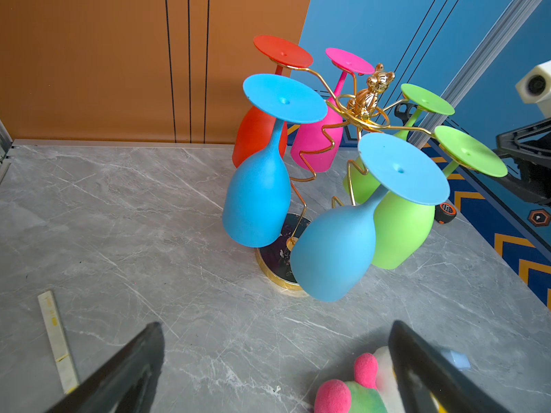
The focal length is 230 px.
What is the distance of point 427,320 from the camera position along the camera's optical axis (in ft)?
1.51

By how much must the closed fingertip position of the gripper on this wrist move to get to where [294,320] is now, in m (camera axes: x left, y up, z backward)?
(-0.032, -0.131, -0.299)

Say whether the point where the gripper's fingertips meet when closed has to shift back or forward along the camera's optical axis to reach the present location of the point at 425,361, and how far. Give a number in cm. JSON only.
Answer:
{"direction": "back", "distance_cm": 2.0}

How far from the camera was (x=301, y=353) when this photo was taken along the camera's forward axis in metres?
0.37

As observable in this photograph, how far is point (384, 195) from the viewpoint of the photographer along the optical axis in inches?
7.84

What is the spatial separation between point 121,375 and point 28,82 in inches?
24.32

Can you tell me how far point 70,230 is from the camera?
15.43 inches

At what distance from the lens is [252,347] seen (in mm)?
355

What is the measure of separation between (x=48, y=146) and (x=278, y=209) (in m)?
0.53

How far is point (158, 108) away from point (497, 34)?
942mm

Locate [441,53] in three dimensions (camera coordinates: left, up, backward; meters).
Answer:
(-0.485, 0.416, -0.662)

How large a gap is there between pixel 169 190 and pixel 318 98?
0.39 m

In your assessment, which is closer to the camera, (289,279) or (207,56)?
(289,279)

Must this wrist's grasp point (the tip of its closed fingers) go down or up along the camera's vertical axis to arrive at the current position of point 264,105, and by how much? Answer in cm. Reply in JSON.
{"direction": "up", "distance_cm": 12.5}

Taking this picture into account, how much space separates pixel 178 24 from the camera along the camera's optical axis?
0.44 m

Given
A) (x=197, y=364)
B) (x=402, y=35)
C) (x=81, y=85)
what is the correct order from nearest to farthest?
(x=197, y=364) → (x=81, y=85) → (x=402, y=35)

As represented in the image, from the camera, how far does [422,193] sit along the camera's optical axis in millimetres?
166

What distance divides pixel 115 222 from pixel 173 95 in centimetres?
29.3

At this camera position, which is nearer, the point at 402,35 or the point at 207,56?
the point at 207,56

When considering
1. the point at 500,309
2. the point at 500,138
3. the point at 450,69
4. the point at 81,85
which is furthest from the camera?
the point at 450,69

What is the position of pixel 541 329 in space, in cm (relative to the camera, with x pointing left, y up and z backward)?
(-59.8, -25.7, -51.9)

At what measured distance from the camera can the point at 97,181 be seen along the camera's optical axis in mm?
461

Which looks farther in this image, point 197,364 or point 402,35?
point 402,35

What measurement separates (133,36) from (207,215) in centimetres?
34.5

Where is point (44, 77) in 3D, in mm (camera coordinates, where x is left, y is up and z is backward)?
(437, 229, -439)

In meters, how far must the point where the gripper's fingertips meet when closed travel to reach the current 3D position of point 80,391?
0.06

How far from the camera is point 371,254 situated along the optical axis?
235mm
